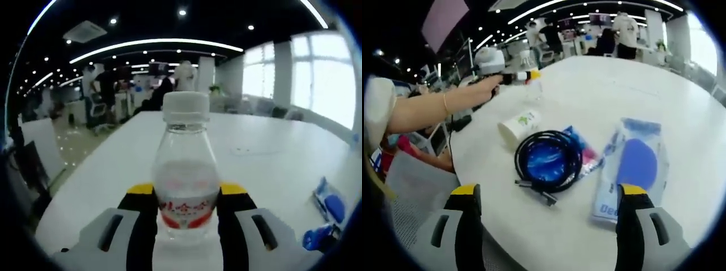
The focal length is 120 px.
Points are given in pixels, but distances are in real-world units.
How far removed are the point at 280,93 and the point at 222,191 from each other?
3315 mm

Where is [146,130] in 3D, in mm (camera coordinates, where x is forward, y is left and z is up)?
(493, 166, 8)

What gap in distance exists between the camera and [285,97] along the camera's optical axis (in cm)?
202.8

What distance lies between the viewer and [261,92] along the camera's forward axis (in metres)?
2.95

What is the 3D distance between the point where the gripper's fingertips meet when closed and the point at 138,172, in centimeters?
16.6

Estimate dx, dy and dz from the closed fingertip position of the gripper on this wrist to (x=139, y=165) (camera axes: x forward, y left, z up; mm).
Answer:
(145, 110, -30)

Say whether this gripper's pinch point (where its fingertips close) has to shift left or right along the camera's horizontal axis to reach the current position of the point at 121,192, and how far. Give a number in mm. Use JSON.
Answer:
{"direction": "left", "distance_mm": 120}

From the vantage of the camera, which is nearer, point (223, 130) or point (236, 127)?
point (223, 130)

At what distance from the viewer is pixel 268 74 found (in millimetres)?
2517

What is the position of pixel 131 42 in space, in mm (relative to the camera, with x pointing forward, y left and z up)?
(2833, 1805, 3008)

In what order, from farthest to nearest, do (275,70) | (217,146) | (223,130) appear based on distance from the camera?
(275,70) → (223,130) → (217,146)

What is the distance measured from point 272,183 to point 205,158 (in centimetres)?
25.0

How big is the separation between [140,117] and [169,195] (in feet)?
2.27

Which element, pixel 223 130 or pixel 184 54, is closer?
pixel 223 130

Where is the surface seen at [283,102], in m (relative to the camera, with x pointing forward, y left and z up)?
(2.127, -2.368, 0.730)

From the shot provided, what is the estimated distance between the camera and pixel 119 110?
3.03 meters

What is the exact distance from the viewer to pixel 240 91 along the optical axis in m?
4.13

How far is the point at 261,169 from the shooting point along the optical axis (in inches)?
10.20

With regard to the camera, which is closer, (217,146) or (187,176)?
(187,176)

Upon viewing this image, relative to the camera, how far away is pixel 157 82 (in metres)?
2.90

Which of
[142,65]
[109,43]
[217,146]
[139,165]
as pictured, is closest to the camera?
[139,165]

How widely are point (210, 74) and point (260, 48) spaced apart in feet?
9.52

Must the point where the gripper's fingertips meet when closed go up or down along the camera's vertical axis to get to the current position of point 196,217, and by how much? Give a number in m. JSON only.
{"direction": "down", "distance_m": 0.019}

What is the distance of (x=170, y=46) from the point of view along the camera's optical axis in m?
3.89

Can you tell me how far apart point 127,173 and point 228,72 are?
6.00 m

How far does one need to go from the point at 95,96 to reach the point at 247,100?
148.20 inches

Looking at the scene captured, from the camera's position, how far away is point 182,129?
7.3cm
